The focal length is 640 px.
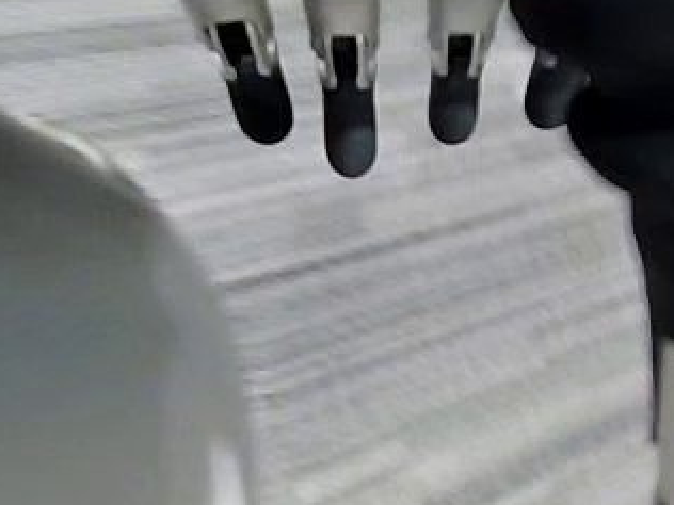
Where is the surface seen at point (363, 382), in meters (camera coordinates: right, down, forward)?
(0.027, 0.124, 0.610)

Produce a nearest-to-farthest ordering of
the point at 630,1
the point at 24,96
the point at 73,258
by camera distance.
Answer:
1. the point at 630,1
2. the point at 73,258
3. the point at 24,96

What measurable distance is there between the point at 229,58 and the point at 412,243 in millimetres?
510

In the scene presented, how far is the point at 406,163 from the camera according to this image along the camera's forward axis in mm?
662

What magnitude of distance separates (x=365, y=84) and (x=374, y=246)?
474mm

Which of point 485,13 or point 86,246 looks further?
point 86,246

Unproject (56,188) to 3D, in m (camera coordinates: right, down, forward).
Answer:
(-0.071, -0.016, 0.175)

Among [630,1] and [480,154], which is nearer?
[630,1]

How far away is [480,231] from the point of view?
0.676 m

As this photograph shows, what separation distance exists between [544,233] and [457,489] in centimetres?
29.2

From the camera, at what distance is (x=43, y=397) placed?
15.7cm

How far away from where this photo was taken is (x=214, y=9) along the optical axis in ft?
0.439

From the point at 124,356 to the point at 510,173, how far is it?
592 mm

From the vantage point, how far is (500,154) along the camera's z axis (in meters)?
0.699

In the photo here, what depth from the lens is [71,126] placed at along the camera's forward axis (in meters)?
0.574

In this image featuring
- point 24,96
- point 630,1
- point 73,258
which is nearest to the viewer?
point 630,1

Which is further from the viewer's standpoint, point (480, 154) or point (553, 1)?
point (480, 154)

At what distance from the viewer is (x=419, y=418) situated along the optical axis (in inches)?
24.42

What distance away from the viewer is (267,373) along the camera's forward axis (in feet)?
1.918

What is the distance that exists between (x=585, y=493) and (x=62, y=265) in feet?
2.139

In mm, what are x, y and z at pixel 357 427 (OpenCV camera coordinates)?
(20, 164, 600)

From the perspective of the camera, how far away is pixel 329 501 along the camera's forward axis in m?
0.581

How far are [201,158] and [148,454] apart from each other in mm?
449
